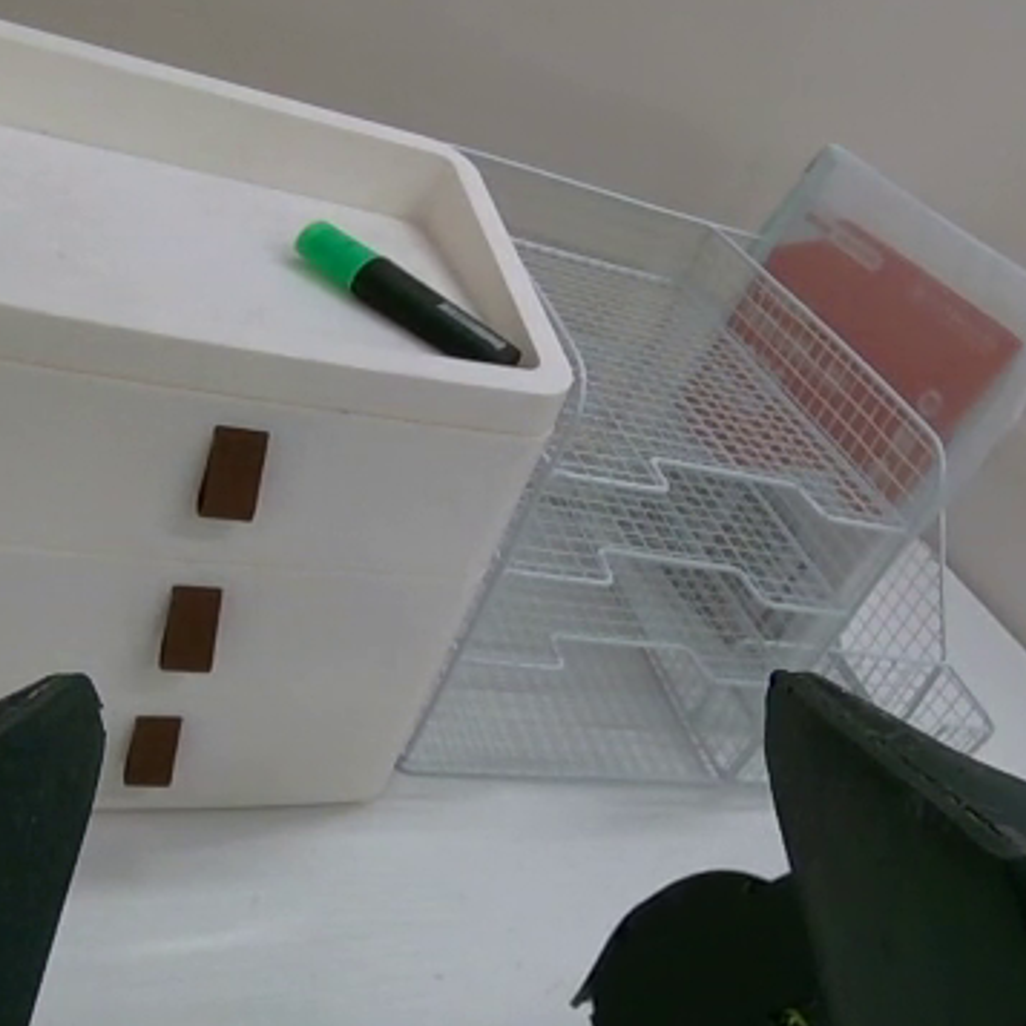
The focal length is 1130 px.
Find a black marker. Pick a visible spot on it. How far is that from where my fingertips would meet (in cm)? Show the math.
Where the fingertips would meet: at (423, 696), depth: about 14.9 cm
Black marker: at (340, 257), depth: about 47.0 cm
Forward = object depth - fingertip depth = 47.0 - 14.9 = 32.1 cm
Right of the fingertips: about -4.7 cm
Down from the fingertips: about -14.9 cm
Straight-line distance = sqrt(forward^2 + right^2 + down^2) = sqrt(32.1^2 + (-4.7)^2 + (-14.9)^2) = 35.7 cm
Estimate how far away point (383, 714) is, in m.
0.541
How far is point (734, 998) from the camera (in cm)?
25.9
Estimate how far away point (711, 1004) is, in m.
0.261
